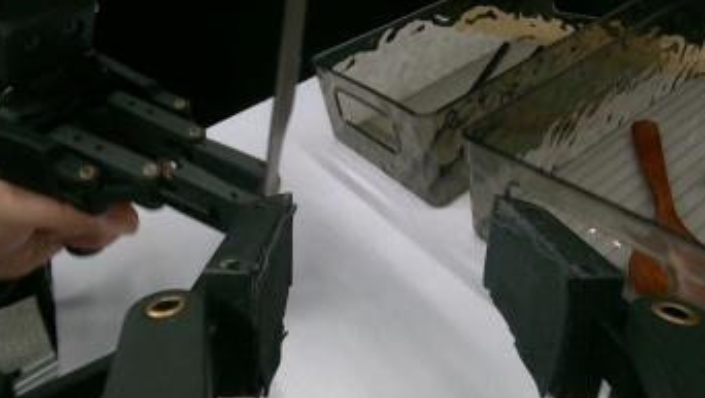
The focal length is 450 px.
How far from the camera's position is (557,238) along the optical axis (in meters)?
0.075

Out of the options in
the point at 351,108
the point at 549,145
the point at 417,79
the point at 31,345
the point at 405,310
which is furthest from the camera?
the point at 31,345

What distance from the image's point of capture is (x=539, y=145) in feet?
0.955

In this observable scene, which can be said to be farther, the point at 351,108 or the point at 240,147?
the point at 240,147

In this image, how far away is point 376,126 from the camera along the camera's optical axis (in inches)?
13.87

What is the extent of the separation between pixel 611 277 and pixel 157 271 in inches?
13.08

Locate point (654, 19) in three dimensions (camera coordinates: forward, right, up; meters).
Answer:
(0.298, 0.201, 0.120)

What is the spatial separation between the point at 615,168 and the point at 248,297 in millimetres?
306

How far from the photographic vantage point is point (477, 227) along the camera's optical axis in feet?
0.922

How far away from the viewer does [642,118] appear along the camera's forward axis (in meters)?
0.337

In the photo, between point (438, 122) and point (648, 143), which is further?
point (648, 143)

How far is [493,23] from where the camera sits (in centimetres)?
46.9

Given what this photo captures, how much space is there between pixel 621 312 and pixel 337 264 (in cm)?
23.9

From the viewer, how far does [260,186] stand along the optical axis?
0.638ft

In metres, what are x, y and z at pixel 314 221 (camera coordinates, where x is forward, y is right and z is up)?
(0.339, -0.029, -0.017)

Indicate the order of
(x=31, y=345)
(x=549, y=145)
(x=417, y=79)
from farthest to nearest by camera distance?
1. (x=31, y=345)
2. (x=417, y=79)
3. (x=549, y=145)

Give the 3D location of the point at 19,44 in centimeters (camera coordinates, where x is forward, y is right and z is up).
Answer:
(16.8, -12.8, 6.0)

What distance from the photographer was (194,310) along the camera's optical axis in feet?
0.211

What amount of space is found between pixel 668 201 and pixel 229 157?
0.240m

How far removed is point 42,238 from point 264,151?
23.4 cm

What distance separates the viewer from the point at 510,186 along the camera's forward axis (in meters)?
0.229

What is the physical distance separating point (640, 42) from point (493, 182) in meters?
0.165

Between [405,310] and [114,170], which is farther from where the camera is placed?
[405,310]
